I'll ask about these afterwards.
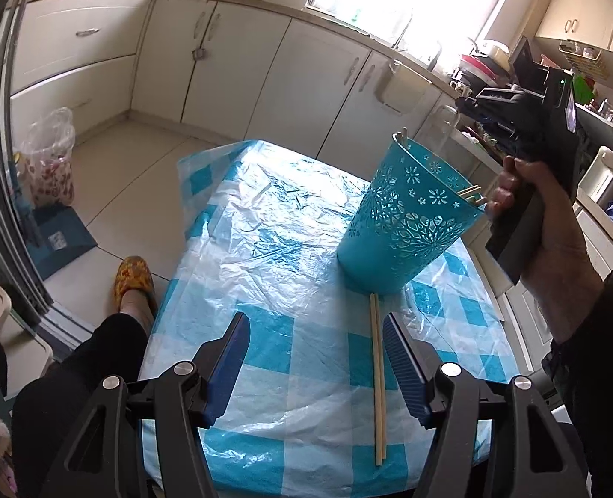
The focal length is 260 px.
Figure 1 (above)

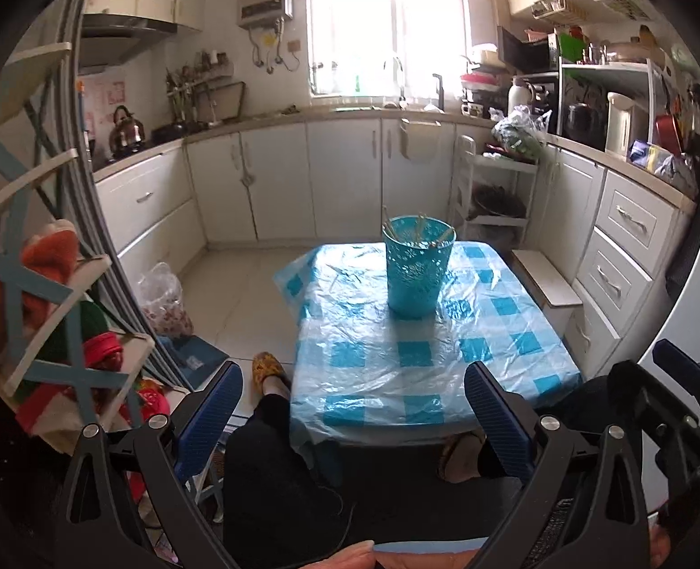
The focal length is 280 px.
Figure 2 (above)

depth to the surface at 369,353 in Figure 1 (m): 0.238
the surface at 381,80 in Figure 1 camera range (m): 0.925
